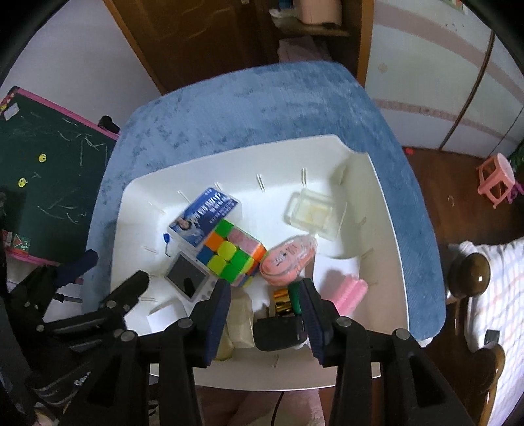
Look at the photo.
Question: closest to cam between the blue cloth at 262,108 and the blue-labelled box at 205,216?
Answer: blue-labelled box

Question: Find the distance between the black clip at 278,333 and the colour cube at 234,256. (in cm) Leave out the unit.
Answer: 9

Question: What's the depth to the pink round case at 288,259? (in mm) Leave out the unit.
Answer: 211

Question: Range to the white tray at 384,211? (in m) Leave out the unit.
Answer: 0.16

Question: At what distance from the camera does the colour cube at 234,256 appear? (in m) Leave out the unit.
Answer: 0.20

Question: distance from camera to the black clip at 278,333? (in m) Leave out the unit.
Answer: 0.18

